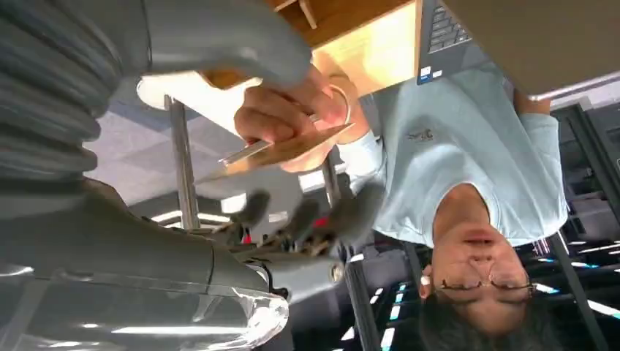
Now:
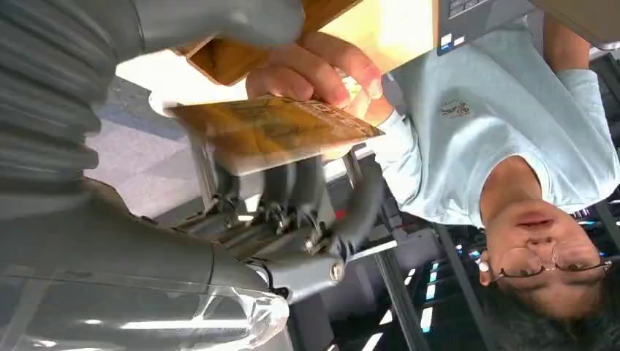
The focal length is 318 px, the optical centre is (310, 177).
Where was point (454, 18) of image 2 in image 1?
[433, 53]
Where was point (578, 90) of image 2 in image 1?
[536, 132]
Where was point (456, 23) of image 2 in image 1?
[435, 57]
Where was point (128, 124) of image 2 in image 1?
[112, 110]
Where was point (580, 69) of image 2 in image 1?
[541, 114]
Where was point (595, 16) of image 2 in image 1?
[523, 71]
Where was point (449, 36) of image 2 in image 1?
[428, 68]
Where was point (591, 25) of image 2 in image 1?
[518, 78]
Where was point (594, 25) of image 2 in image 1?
[520, 78]
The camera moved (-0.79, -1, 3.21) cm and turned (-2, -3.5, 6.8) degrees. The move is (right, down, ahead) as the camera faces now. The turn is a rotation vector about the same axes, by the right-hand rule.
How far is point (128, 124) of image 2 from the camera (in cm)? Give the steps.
Same point in image 1: (112, 110)
Lens distortion: small
Without the rotation = (112, 110) rotated by (2, 3.5, -6.8) degrees = (130, 123)
Parallax in x = 130 − 128 = 2 px, too small to triangulate
Depth by eye ≈ 174.7 cm
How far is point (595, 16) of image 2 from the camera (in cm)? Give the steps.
Same point in image 1: (523, 71)
Lens distortion: small
Without the rotation = (523, 71) rotated by (2, 3.5, -6.8) degrees = (540, 26)
Parallax in x = 540 − 595 = -55 px
Pixels from centre = 540 − 310 = 230 px
Depth = (focal length × move right − pixels from centre × move ahead) / parallax = (318 × (-0.79) − 230 × 3.21) / (-55) = (-251.22 − 738.3) / (-55) = -989.52 / (-55) = 18.0 cm
